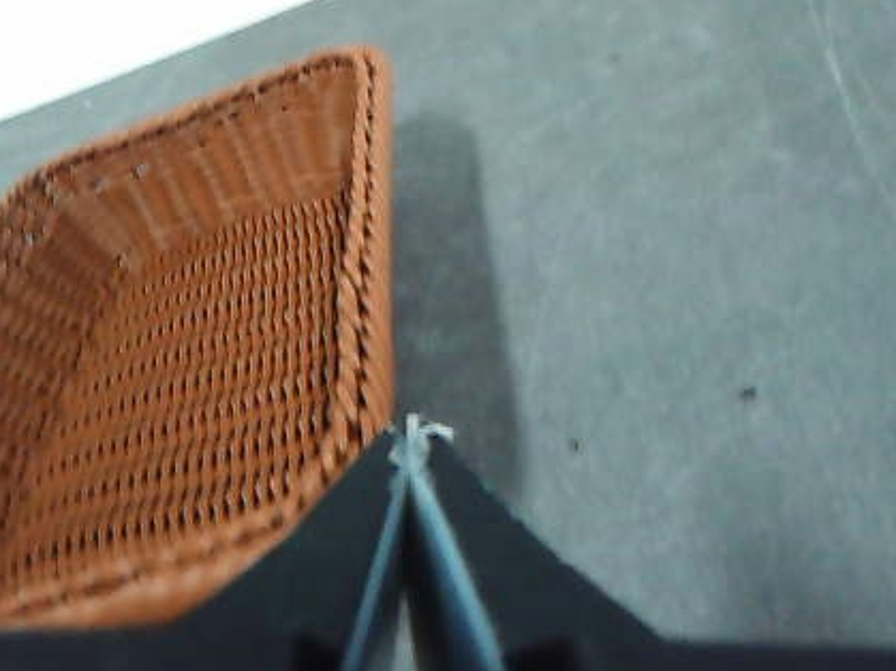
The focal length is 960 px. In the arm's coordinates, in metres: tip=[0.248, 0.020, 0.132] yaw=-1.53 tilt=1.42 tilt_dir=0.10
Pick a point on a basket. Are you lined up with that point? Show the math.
Basket: at (127, 398)
Spot straight below the gripper: below the image
Gap right in the image ≈ -0.160 m
Gap up in the image ≈ 0.198 m
Image right, in the arm's axes = (cos(yaw), sin(yaw)) = (cos(-1.53), sin(-1.53)) = (0.041, -0.999)
Image up, in the arm's axes = (-sin(yaw), cos(yaw)) = (0.999, 0.041)
Move = gap right * image right + gap up * image up = -0.160 * (0.041, -0.999) + 0.198 * (0.999, 0.041) = (0.191, 0.168) m
Target = tip + move = (0.248, 0.020) + (0.191, 0.168) = (0.439, 0.188) m
Distance to move = sqrt(0.191^2 + 0.168^2) = 0.254 m
Lined up (within 0.02 m)? 0.254 >= 0.02, so no
